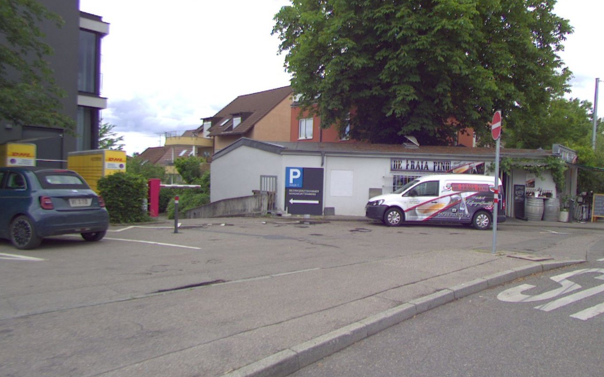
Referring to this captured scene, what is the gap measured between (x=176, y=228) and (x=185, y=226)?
162 centimetres

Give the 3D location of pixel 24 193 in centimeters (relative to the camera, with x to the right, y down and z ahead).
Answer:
(-513, 8, 861)

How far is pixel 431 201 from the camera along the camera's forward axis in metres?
14.4

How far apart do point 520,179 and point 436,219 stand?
6.35 m

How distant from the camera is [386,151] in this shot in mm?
17130

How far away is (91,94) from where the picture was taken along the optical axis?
71.6 feet

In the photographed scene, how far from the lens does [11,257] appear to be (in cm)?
763

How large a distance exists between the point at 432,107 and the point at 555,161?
5.54 meters

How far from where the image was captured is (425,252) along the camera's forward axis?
884 centimetres

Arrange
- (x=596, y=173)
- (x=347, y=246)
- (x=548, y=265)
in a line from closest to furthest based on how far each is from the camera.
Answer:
1. (x=548, y=265)
2. (x=347, y=246)
3. (x=596, y=173)

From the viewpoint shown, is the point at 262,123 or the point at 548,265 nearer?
the point at 548,265

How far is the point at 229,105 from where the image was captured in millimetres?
48519

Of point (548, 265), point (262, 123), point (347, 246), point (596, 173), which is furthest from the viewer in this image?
point (262, 123)

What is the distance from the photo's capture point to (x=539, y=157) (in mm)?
18184

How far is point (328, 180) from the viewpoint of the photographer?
1746cm

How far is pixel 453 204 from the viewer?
14.4 meters

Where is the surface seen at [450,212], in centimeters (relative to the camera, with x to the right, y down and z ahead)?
(498, 78, 1442)

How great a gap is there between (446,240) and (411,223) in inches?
177

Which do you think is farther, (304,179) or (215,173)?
(215,173)

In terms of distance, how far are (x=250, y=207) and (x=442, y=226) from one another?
747 centimetres

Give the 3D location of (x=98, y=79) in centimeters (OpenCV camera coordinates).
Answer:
(-970, -506, 2192)

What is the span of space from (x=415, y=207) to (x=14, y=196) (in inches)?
426

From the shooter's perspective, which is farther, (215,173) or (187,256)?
(215,173)
